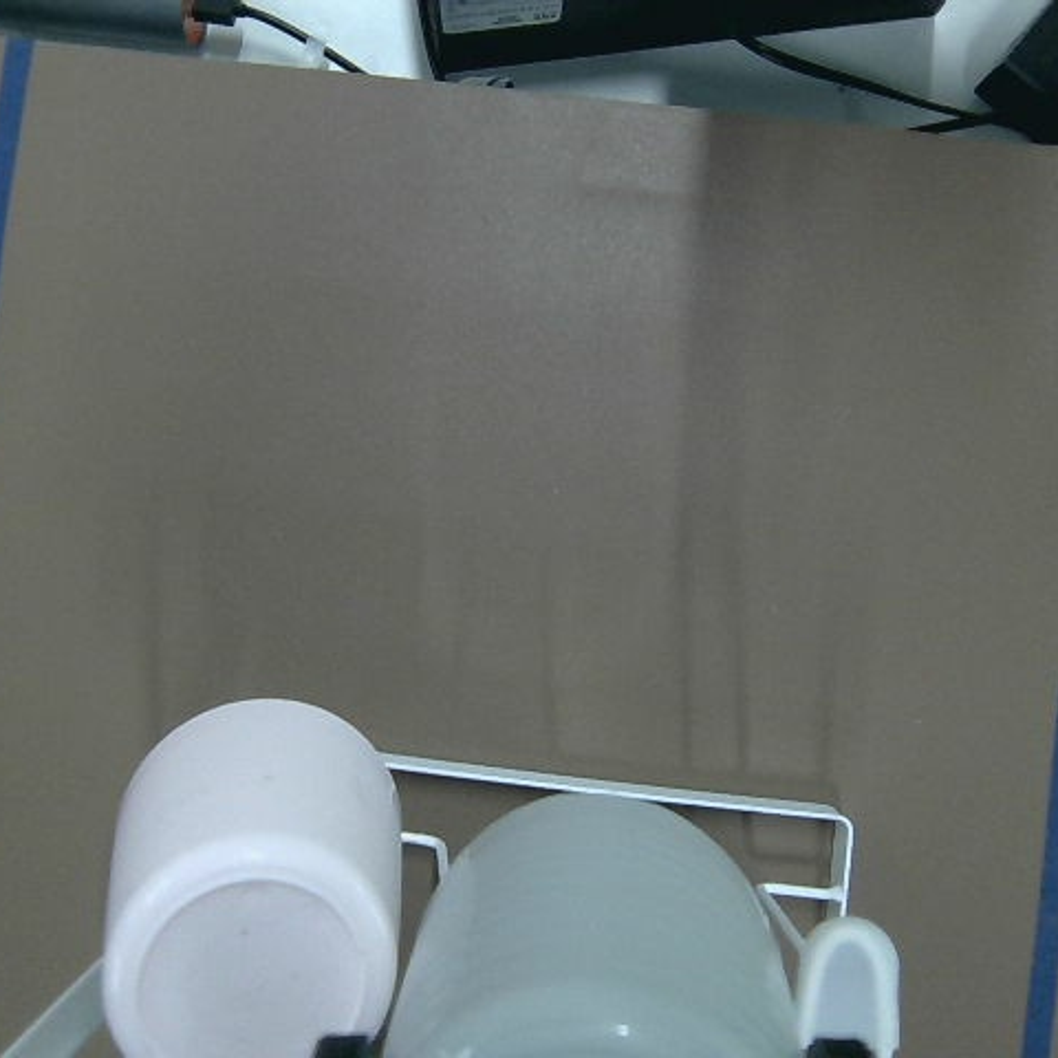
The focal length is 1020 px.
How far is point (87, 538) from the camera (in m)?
0.359
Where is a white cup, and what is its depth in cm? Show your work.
Position in the image: (256, 858)
Edges: (111, 878), (400, 878)
Size in pixels = 400 - 111 = 289 px
True size ~ 5.9 cm
Depth = focal length * true size / size in pixels = 1020 * 5.9 / 289 = 20.8 cm
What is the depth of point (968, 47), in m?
0.461
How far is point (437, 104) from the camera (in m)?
0.361
